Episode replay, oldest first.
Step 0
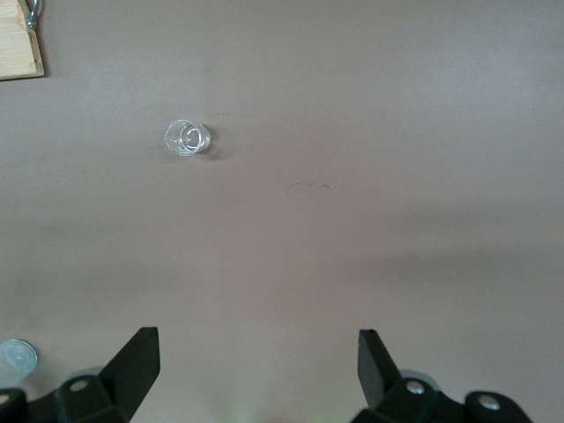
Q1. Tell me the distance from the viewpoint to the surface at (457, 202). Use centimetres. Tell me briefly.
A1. Approximately 52.8cm.

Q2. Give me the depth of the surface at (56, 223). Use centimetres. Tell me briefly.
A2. Somewhere near 55.4cm.

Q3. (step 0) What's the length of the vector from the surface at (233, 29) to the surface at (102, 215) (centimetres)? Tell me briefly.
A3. Around 35.1cm, point to point.

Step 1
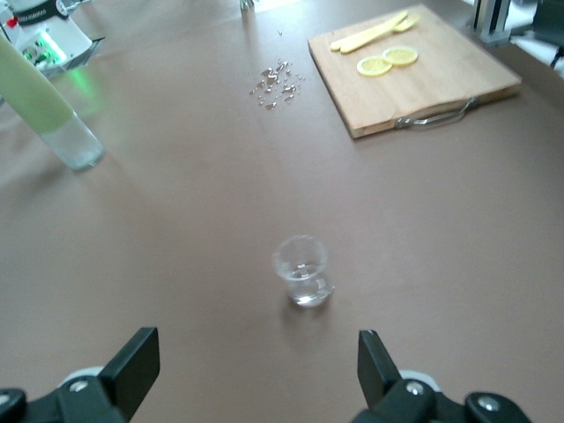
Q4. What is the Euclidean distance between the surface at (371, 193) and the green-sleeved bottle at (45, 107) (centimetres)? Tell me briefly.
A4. About 51.8cm apart.

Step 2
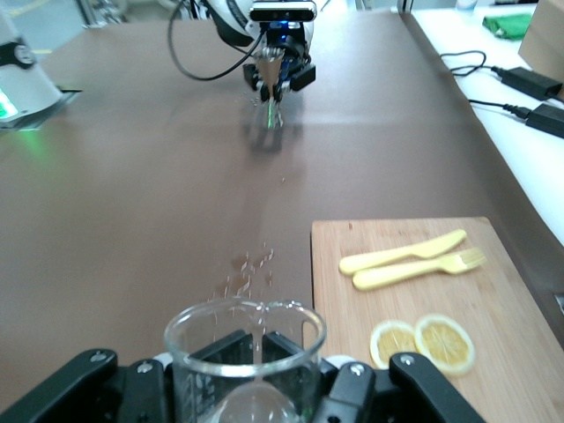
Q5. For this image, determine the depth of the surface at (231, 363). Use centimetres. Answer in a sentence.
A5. That's 13.1cm.

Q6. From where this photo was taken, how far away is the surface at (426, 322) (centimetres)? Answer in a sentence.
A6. I'd estimate 35.2cm.

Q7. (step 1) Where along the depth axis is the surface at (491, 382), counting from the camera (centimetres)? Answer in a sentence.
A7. The camera is 26.7cm from the surface at (491, 382).

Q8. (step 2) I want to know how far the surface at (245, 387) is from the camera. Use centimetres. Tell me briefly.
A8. Maybe 10.3cm.

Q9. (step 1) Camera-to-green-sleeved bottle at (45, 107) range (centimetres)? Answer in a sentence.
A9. I'd say 53.3cm.

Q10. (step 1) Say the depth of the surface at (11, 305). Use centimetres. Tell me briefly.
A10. Roughly 43.9cm from the viewpoint.

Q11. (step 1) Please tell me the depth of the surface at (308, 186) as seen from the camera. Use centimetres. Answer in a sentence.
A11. It's 45.3cm away.

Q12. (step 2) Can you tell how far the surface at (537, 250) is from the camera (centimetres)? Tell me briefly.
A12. Maybe 43.4cm.

